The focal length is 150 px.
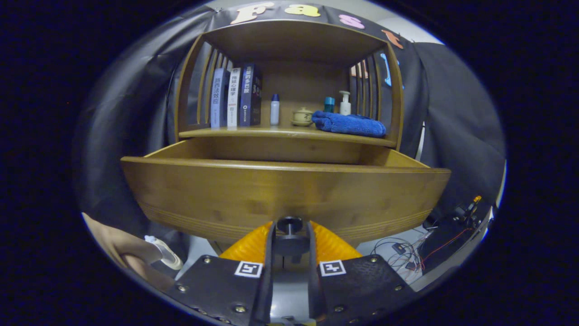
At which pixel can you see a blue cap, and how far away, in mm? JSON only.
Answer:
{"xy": [276, 97], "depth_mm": 489}

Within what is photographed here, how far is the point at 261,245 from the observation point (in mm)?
95

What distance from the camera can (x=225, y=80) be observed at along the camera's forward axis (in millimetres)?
382

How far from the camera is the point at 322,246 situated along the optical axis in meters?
0.092

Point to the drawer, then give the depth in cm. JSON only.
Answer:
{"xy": [285, 192], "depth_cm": 14.0}

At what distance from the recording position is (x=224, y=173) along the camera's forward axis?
0.131 metres

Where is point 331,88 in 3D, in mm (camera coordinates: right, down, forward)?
(170, -414, 550)

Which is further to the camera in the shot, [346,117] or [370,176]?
[346,117]

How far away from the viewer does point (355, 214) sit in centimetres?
15.3

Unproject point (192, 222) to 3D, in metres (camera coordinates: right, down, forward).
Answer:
(-0.136, 0.083, 0.152)

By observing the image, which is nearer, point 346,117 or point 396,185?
point 396,185

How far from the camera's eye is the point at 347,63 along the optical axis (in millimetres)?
460

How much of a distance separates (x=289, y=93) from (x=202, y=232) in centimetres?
63.2

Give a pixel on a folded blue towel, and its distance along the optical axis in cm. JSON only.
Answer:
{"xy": [348, 123], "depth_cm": 32.0}

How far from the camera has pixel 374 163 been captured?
0.380 meters

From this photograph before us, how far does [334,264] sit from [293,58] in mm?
747

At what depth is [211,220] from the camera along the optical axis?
0.150 meters

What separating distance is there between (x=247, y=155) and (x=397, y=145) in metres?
0.432

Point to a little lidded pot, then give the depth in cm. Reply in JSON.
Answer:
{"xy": [302, 117], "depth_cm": 49.9}

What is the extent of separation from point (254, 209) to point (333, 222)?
0.089 metres

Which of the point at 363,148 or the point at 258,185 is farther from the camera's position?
the point at 363,148

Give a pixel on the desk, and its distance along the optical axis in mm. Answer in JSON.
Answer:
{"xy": [253, 132], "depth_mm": 283}

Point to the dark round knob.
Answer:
(289, 225)
